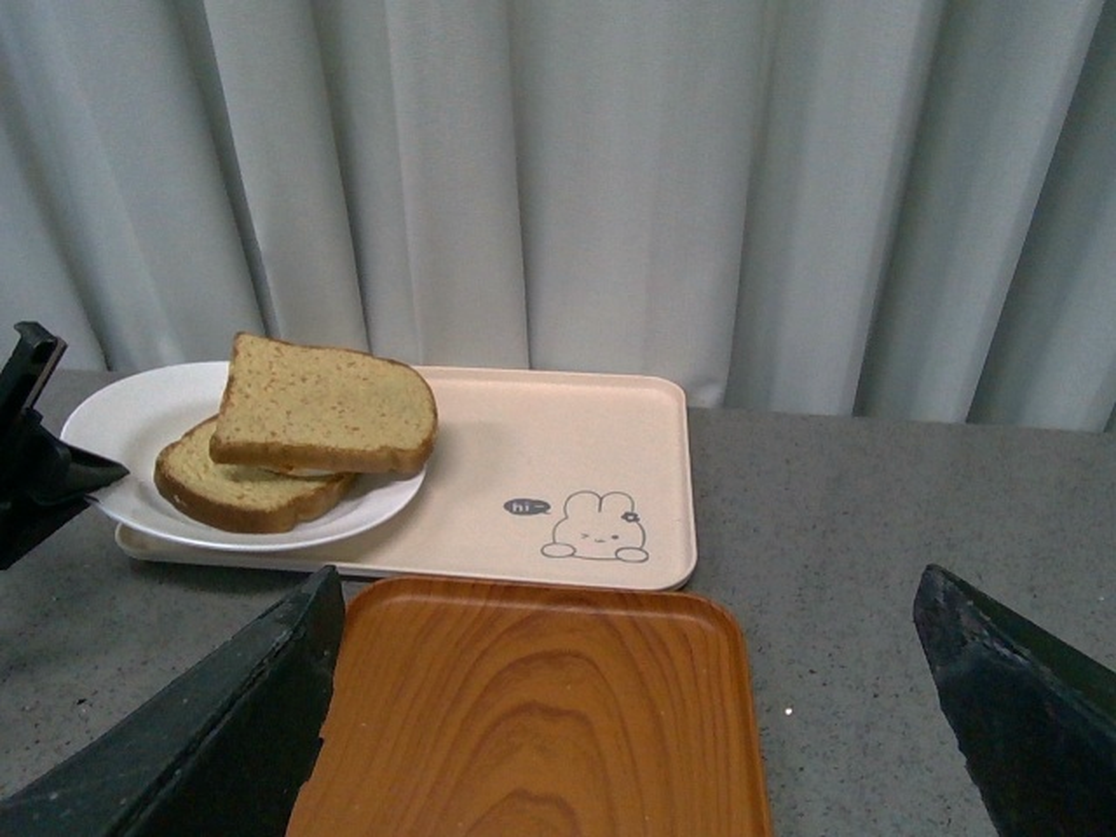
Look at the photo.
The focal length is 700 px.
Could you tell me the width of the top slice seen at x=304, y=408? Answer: The real-world width of the top slice seen at x=304, y=408 is close to 0.141 metres.
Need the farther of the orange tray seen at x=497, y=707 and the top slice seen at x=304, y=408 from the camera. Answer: Of the pair the orange tray seen at x=497, y=707 and the top slice seen at x=304, y=408, the one farther out is the top slice.
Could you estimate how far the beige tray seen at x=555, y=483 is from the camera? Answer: The z-distance from the camera to the beige tray seen at x=555, y=483 is 0.518 metres.
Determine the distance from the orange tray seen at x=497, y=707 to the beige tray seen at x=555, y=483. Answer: Taking depth into account, the orange tray seen at x=497, y=707 and the beige tray seen at x=555, y=483 are 0.195 metres apart.
